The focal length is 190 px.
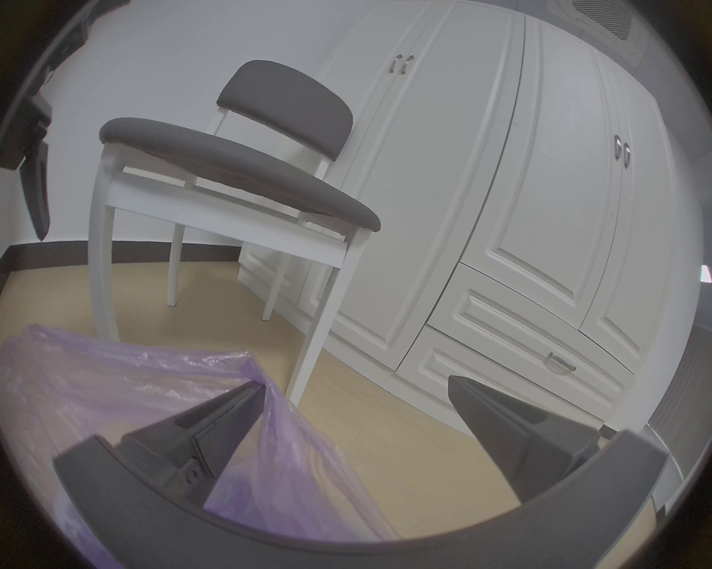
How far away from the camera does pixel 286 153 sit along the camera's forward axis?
2.098 feet

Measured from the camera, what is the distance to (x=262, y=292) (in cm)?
76.2

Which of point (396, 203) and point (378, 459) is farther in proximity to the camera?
point (396, 203)

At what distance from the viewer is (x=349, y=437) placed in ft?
1.213

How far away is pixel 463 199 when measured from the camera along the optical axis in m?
0.425

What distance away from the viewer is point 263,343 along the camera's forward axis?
0.546 metres

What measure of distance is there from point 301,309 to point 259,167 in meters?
0.556

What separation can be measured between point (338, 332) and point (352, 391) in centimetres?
18.9

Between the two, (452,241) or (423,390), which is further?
(423,390)

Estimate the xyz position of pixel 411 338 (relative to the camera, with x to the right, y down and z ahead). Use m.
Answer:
(0.154, 0.148, 0.513)

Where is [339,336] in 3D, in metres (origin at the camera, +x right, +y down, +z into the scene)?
(-0.053, 0.170, 0.619)

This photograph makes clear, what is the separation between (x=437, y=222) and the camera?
1.506 ft

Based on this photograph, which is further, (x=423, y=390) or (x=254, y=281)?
(x=254, y=281)

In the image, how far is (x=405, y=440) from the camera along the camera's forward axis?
405mm

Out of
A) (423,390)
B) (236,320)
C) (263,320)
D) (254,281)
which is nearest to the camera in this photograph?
(423,390)

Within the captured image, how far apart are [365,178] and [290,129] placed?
0.834ft

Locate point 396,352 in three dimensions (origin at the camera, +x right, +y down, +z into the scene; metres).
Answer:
(0.117, 0.198, 0.535)

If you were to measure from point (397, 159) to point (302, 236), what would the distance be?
16.97 inches

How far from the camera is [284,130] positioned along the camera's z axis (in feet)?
1.346

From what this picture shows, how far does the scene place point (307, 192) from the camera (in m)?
0.190

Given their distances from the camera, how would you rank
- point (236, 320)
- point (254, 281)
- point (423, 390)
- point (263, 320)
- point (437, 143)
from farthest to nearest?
point (254, 281)
point (263, 320)
point (236, 320)
point (423, 390)
point (437, 143)

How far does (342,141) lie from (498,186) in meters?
0.454

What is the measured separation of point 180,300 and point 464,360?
2.954ft
